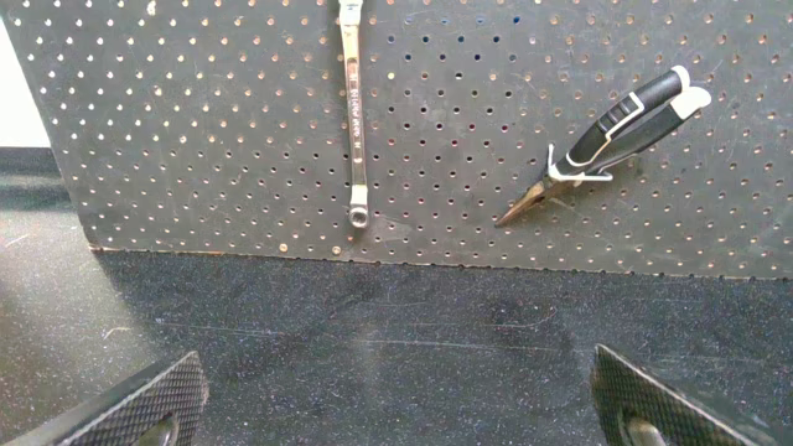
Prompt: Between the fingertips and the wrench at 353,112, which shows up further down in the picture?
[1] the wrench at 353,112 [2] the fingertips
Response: 2

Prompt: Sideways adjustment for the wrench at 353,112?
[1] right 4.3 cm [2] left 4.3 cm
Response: 2

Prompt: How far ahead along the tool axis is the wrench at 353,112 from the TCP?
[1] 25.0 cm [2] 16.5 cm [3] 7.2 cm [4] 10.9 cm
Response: 1

